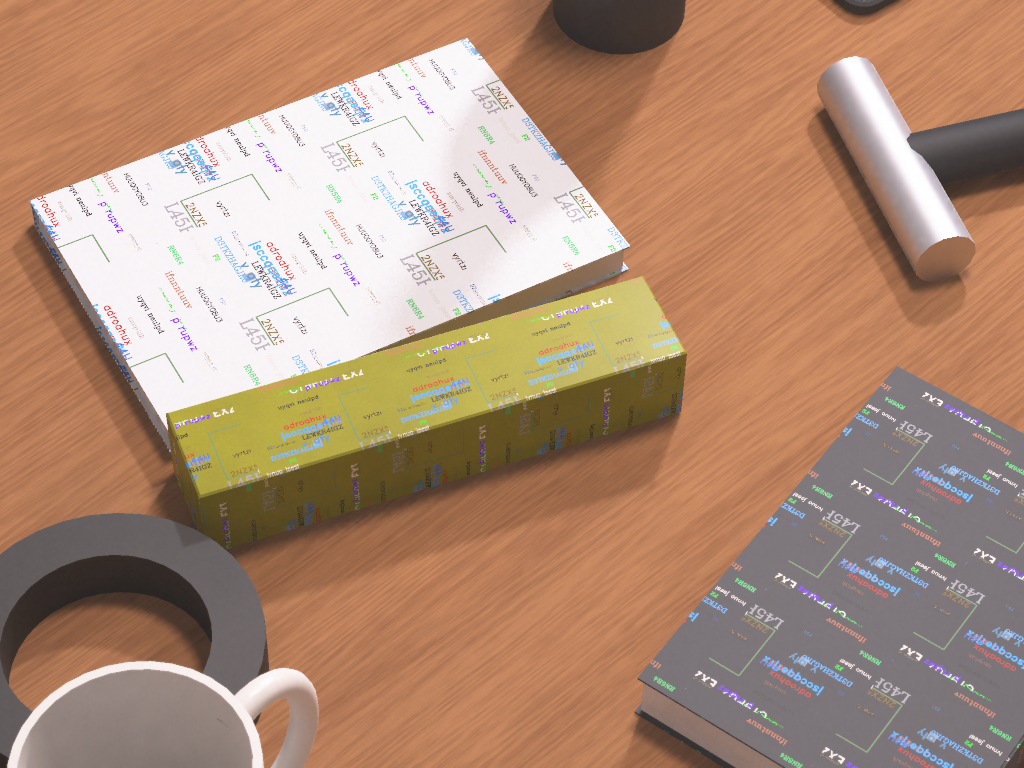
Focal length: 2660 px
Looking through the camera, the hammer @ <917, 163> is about 111 centimetres away.
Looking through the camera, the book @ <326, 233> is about 110 centimetres away.
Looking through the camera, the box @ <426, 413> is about 101 centimetres away.
